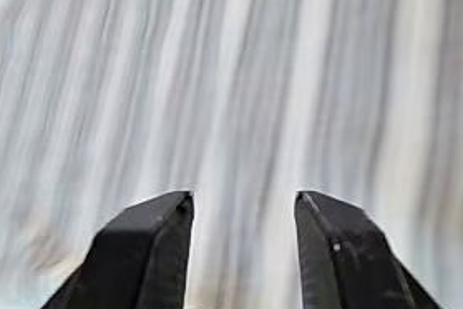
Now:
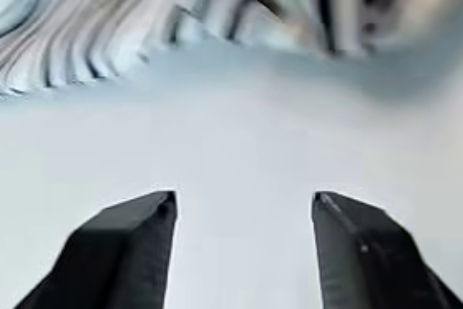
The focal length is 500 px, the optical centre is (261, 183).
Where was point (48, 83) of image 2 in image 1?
hidden
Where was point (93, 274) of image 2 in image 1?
on the gripper
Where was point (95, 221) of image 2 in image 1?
on the gripper
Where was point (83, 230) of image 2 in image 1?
on the gripper
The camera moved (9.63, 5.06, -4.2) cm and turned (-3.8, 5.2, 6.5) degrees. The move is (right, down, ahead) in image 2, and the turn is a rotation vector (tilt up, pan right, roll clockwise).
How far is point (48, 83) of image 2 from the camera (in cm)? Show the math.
In image 1: hidden, so can't triangulate
Depth ≈ 19.4 cm
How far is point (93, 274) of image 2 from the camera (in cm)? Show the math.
In image 1: it moves with the camera, so can't triangulate
Depth ≈ 6.6 cm
